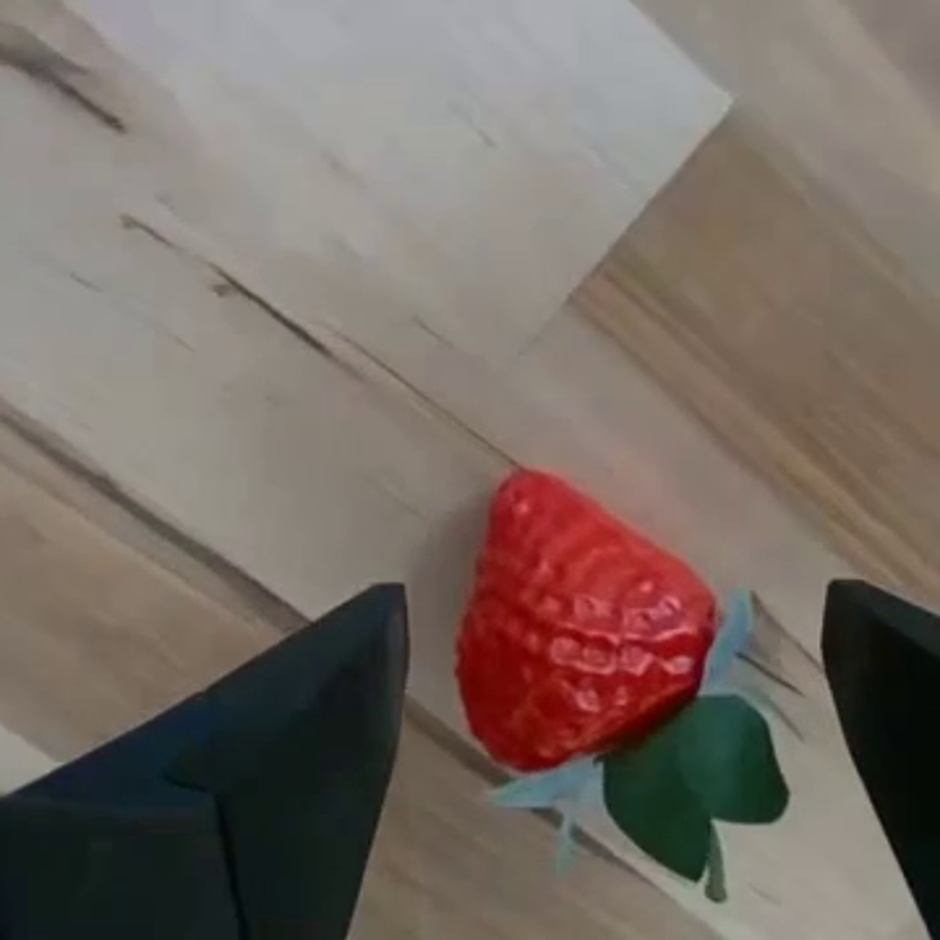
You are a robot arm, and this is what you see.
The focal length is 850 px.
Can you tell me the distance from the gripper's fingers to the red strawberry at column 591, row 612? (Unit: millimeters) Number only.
20
